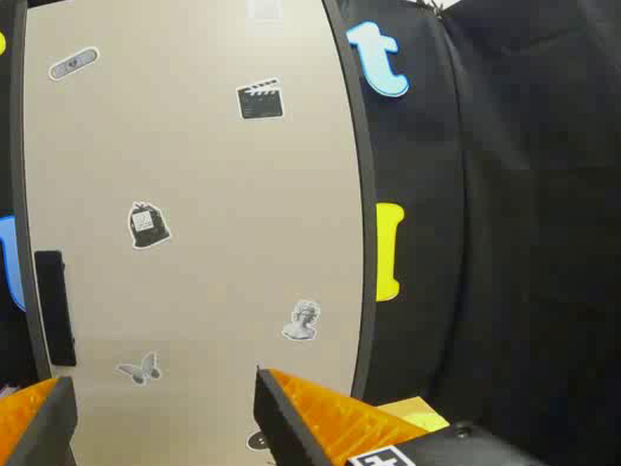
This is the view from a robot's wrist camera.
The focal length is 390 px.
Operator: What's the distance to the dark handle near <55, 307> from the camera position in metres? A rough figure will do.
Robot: 0.31 m
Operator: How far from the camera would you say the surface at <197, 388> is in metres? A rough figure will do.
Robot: 0.38 m
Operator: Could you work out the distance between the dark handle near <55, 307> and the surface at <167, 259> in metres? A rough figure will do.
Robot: 0.13 m
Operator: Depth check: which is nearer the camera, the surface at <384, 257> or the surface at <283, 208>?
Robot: the surface at <283, 208>
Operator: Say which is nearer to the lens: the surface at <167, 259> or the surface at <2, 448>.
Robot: the surface at <2, 448>
